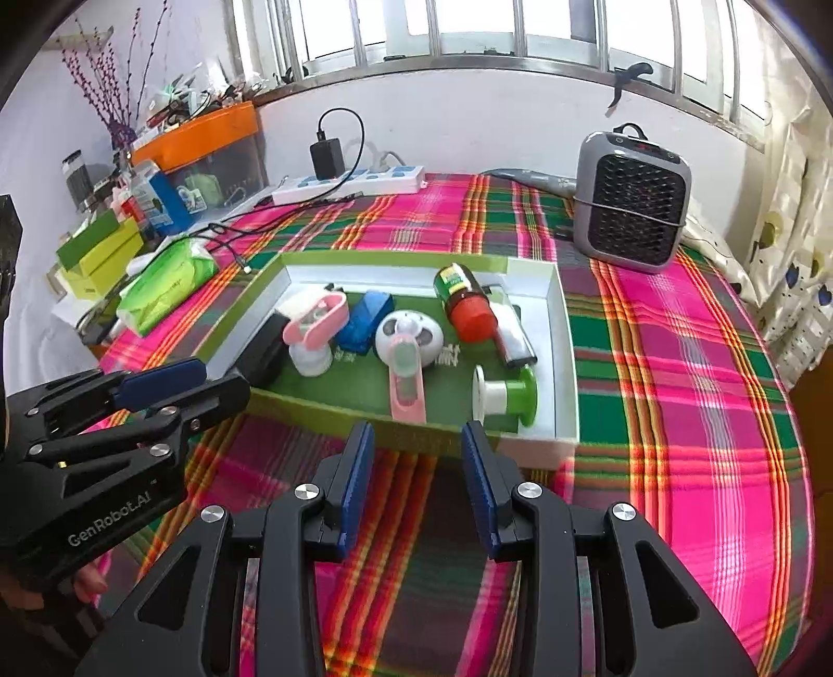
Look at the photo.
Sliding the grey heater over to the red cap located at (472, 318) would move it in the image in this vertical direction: down.
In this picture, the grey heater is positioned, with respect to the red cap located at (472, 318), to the right.
